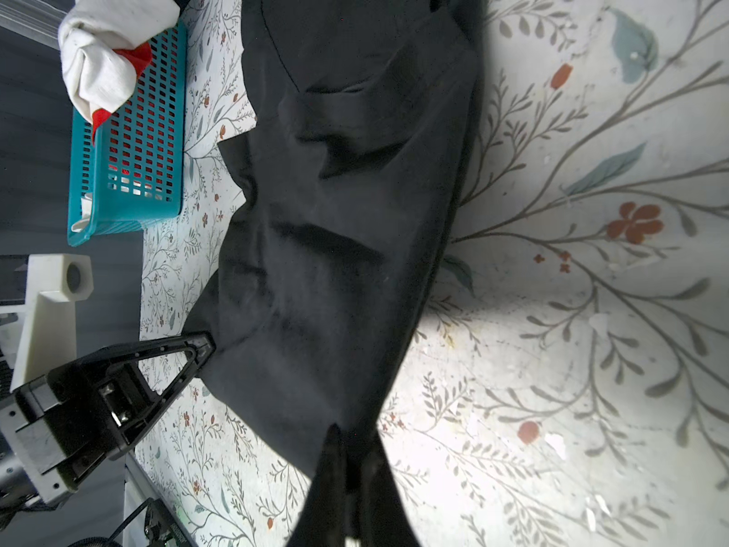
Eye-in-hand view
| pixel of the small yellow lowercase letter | not found |
